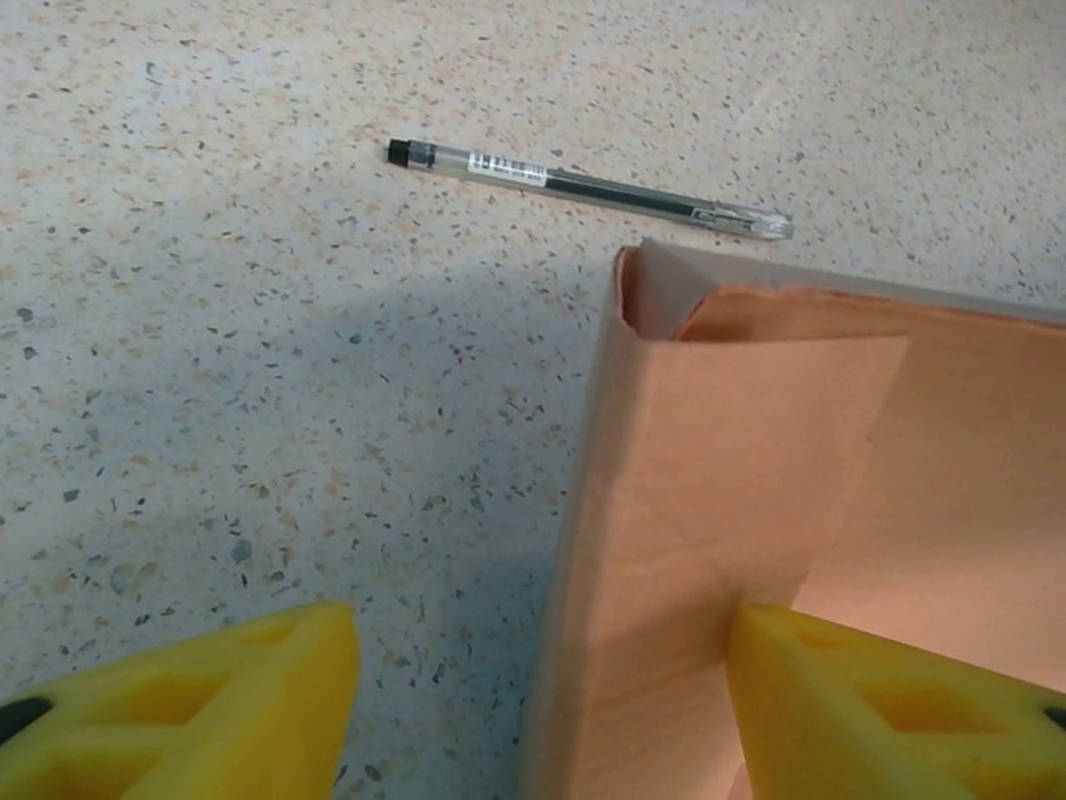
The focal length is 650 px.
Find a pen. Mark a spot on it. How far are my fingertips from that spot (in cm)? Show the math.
Where the fingertips would meet: pixel (541, 637), depth ~ 9.3 cm
Pen: pixel (583, 185), depth ~ 22.1 cm
Ahead = object depth - fingertip depth = 22.1 - 9.3 = 12.8 cm
Right of the fingertips ~ 1.6 cm
Down from the fingertips ~ -10.7 cm
Total distance = sqrt(ahead**2 + right**2 + down**2) = sqrt(12.8**2 + 1.6**2 + (-10.7)**2) = 16.8 cm
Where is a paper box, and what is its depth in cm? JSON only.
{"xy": [735, 469], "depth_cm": 7.6}
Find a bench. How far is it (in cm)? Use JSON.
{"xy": [250, 334], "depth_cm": 17.1}
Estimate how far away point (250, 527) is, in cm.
14.6
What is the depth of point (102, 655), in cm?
12.8
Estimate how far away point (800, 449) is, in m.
0.080
